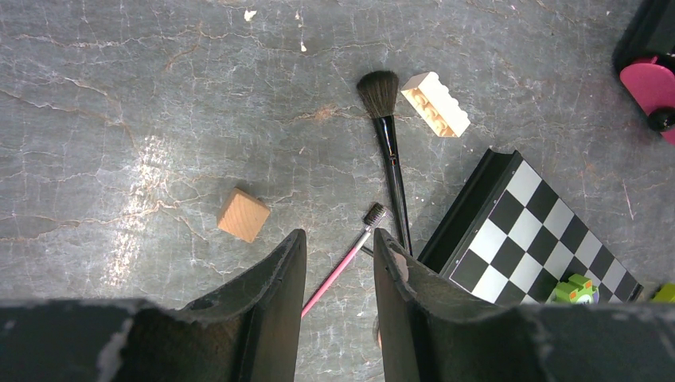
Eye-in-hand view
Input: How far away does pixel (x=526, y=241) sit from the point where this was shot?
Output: 36.6cm, roughly.
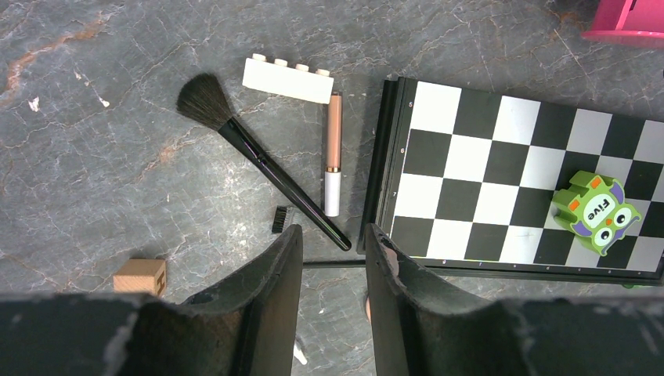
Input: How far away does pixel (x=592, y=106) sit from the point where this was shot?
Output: 32.3cm, roughly.
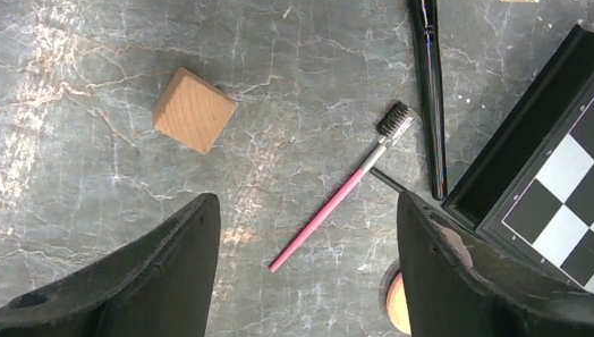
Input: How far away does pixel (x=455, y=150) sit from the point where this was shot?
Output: 32.8cm, roughly.
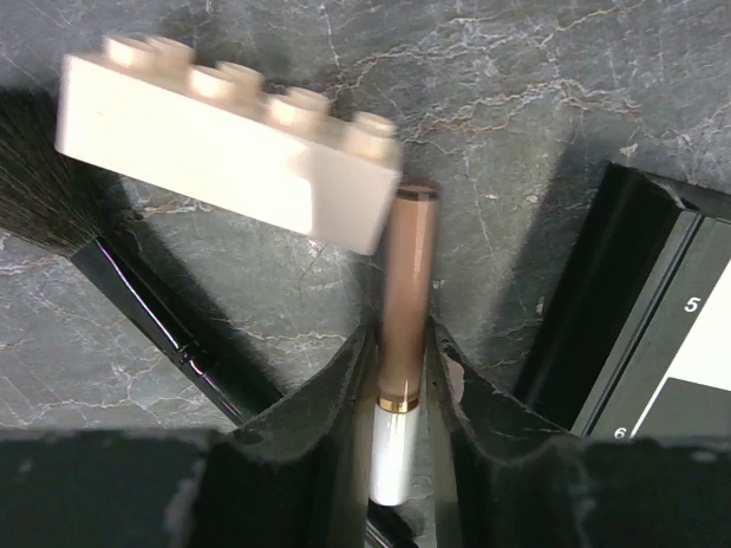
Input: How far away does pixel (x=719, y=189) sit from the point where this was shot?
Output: 12.4cm, roughly.
